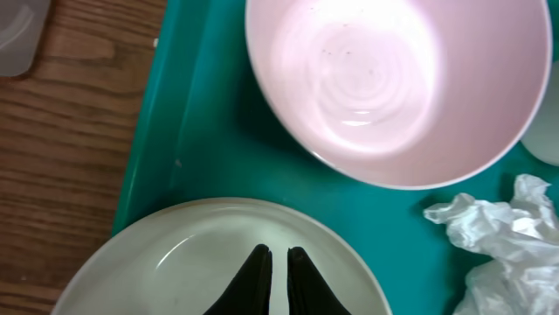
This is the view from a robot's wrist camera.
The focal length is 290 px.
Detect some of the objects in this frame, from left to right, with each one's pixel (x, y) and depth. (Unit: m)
- white plate: [180, 259]; 0.131 m
- green tray: [206, 128]; 0.141 m
- crumpled white tissue: [521, 234]; 0.120 m

